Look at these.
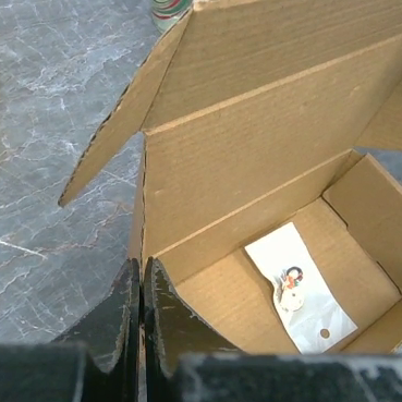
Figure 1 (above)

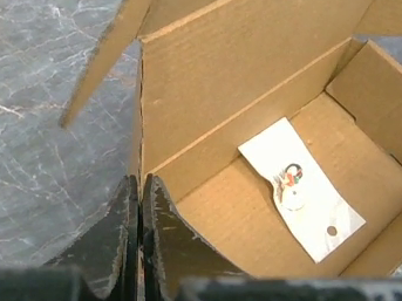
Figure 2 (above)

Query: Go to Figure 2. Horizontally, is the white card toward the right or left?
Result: Right.
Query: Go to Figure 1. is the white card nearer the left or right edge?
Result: Right.
